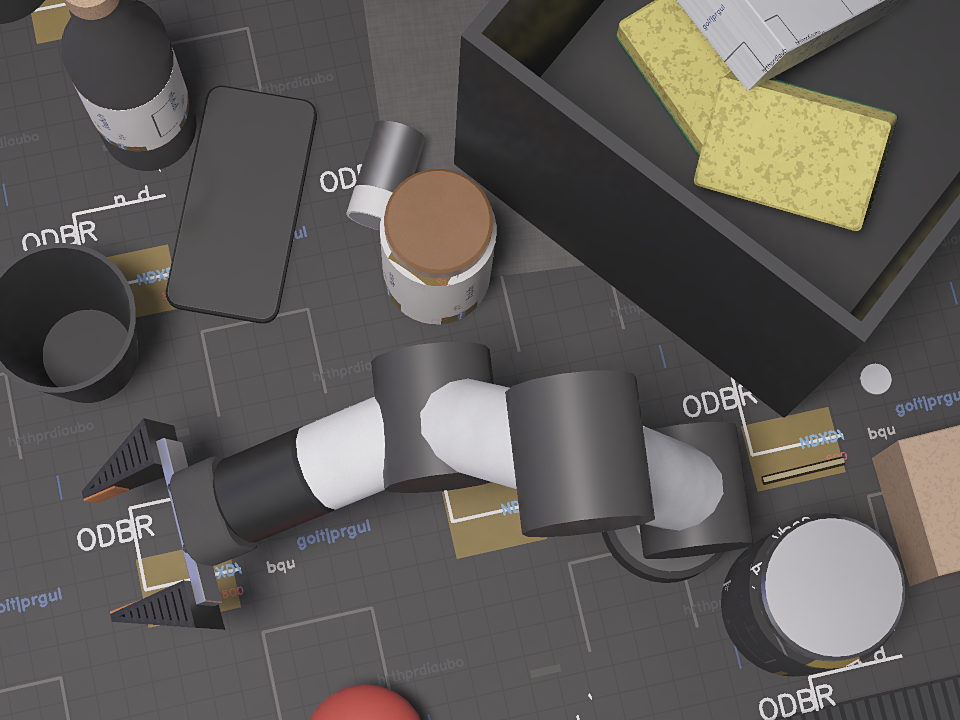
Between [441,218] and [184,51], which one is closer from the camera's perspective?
[441,218]

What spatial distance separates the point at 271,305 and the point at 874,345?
0.37 meters

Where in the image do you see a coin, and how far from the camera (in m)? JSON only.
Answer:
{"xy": [875, 379], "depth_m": 1.195}

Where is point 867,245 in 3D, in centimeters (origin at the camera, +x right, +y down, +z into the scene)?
(24.3, -7.2, 121.1)

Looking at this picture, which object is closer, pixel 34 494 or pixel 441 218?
pixel 441 218

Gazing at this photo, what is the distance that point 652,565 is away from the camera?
1134 millimetres

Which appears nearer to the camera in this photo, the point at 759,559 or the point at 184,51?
the point at 759,559

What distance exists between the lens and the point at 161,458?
3.385 ft

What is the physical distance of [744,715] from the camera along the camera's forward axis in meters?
1.15

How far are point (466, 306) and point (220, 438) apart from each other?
0.17 m

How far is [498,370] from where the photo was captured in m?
1.19

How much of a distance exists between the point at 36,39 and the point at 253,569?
0.36 m

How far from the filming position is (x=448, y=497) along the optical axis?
46.21 inches

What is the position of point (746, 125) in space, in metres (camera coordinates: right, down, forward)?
(0.159, -0.140, 1.156)

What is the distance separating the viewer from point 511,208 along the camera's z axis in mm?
1212

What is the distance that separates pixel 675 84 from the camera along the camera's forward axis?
3.940 feet

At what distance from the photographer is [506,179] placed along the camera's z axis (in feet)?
3.83

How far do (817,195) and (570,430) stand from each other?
0.37m
